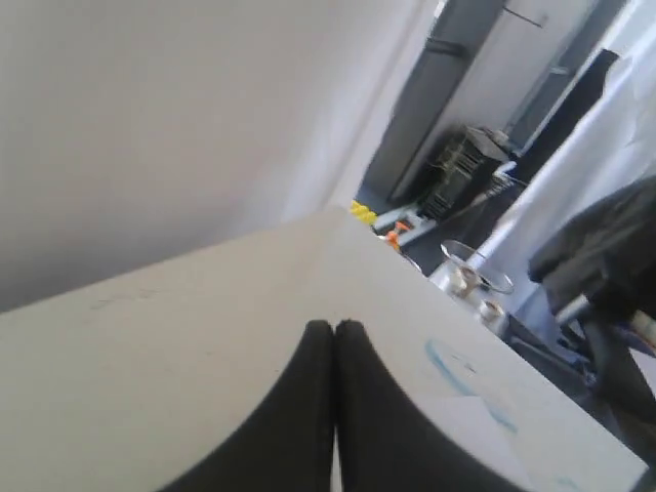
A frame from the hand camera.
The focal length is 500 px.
Q: If you measured straight from point <164, 141> to point <366, 395> with a ruler, what would you get?
A: 19.8 inches
Q: Please determine how far apart point <532, 129> and point <197, 278> are.
A: 112.0 inches
Q: Next: point <532, 129> or point <366, 395>, which is closer to the camera?
A: point <366, 395>
Q: Give me the range from the camera to point <41, 64>.
A: 15.7 inches
Q: Can you measure point <41, 64> to point <336, 67>?
A: 15.3 inches
Q: Give the depth of point <336, 67> relative to the camera.
A: 27.2 inches
Q: Depth reading at point <197, 278>?
A: 24.6 inches
